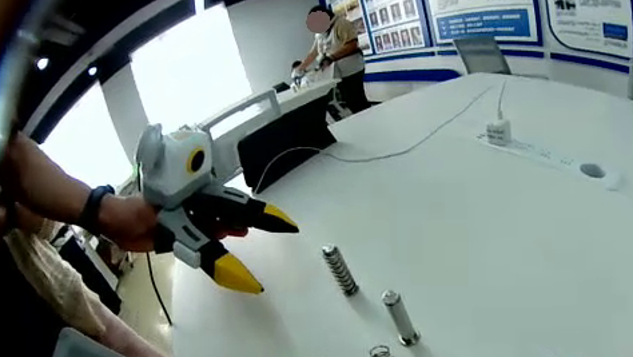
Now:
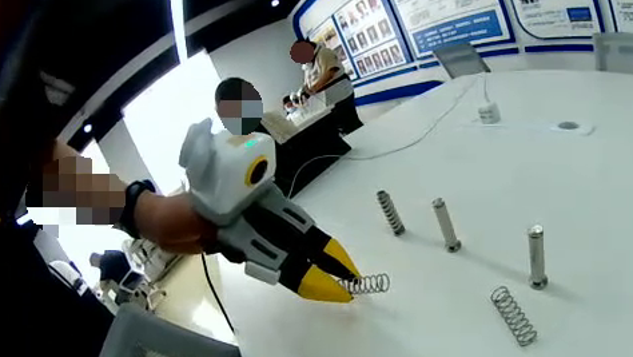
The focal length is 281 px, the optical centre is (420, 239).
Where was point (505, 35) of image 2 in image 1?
[533, 37]
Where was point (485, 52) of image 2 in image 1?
[508, 50]
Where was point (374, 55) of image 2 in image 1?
[393, 33]
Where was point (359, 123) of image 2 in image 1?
[365, 102]
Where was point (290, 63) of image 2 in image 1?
[306, 30]
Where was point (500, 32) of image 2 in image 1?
[528, 33]
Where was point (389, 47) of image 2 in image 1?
[410, 28]
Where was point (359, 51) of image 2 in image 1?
[379, 27]
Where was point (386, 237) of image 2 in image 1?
[336, 293]
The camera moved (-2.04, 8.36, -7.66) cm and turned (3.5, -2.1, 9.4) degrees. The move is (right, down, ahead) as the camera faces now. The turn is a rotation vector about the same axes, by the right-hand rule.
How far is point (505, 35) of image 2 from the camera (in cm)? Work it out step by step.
In image 1: (533, 37)
Lens distortion: too large to triangulate
Estimated depth ≈ 175.0 cm
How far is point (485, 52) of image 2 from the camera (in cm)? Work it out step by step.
In image 1: (508, 50)
Lens distortion: too large to triangulate
Estimated depth ≈ 199.7 cm
